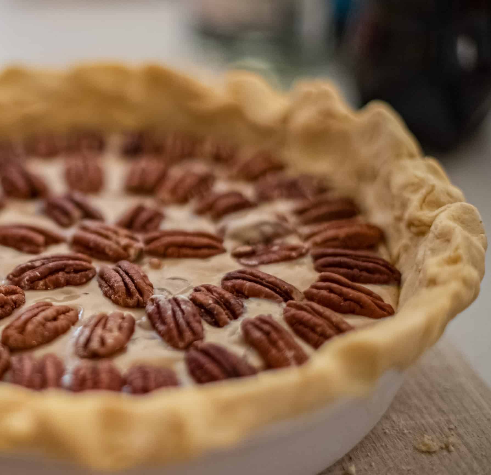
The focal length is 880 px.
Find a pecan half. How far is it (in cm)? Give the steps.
Pixel: (347, 297)
Edges: (310, 286), (393, 311)
Span in the image = sqrt((393 - 310)^2 + (311 - 286)^2) = 87 px
True span ≈ 3.1 cm
Distance = focal length * true span / span in the image = 880 * 3.1 / 87 = 31.4 cm
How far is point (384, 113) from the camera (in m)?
0.381
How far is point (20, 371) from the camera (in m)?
0.281
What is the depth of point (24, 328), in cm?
29.8
